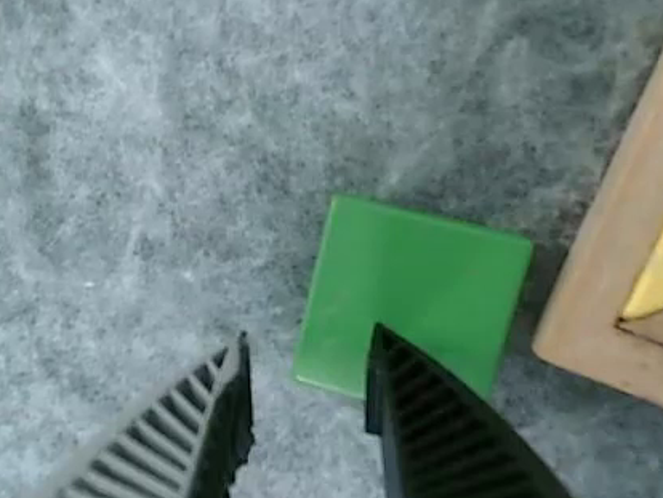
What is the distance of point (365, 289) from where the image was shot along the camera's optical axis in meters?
0.128

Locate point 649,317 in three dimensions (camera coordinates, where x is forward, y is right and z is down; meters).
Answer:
(0.123, 0.054, 0.012)

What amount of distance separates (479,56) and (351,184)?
32mm

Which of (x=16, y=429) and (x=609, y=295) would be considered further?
(x=16, y=429)

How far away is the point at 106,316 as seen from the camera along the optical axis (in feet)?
0.469

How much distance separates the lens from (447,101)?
131 millimetres

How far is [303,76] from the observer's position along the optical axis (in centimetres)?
13.3

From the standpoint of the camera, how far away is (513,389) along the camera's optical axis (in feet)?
0.449

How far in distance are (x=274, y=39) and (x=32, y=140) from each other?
1.99 inches

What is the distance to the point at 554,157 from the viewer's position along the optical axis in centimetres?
13.0

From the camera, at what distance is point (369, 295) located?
128 mm

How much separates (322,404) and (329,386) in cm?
1.1

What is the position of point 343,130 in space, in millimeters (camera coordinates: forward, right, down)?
(133, 2, -22)

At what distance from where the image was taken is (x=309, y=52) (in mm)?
132

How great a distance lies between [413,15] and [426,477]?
80 millimetres

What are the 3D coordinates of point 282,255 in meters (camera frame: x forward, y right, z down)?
(0.138, -0.009, 0.001)

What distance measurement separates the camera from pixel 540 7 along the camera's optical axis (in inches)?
4.99

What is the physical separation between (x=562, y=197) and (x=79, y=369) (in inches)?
3.91

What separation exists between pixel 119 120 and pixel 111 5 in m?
0.021
